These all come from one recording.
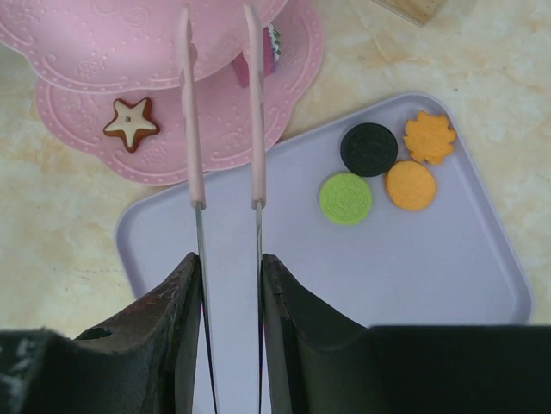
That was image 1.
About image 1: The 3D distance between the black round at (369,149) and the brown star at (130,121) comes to 20.5 cm.
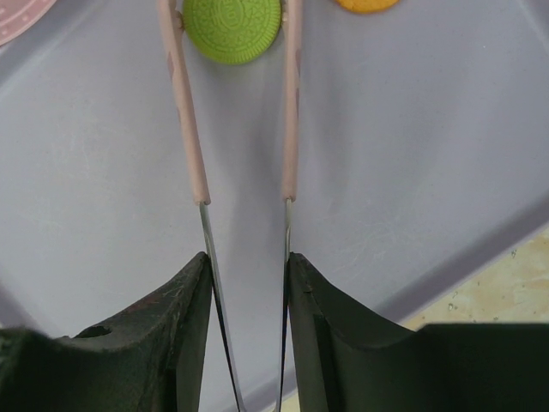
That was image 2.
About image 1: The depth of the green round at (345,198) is 32.0 cm.
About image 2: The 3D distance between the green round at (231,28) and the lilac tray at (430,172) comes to 11.6 cm.
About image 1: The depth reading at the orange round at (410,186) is 32.4 cm.
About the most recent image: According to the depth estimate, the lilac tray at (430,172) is 18.4 cm from the camera.
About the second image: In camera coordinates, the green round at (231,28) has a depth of 16.4 cm.
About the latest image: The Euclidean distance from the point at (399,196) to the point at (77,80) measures 17.0 cm.
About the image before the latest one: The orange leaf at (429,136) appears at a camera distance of 32.0 cm.
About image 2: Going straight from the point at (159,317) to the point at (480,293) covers 17.6 cm.
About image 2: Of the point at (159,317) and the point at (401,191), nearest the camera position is the point at (159,317).
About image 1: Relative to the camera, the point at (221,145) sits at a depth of 32.1 cm.
